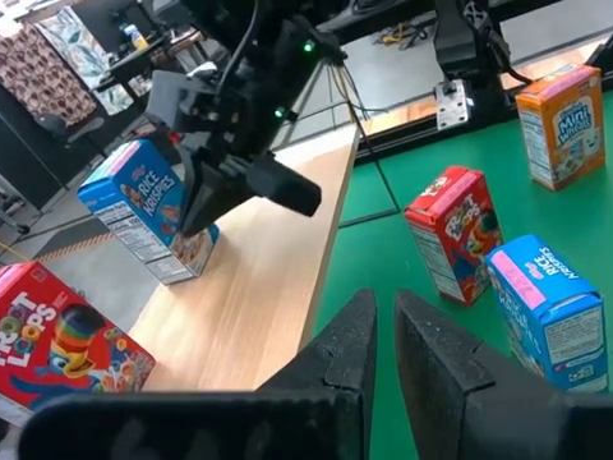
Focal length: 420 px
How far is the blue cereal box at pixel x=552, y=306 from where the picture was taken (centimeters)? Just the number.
24.9
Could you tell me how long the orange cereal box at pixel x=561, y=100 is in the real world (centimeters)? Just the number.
12.6
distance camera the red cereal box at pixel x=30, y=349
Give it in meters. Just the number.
0.254
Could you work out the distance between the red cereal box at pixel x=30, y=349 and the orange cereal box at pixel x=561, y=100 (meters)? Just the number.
0.504
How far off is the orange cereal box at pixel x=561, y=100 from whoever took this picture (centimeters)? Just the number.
43.1
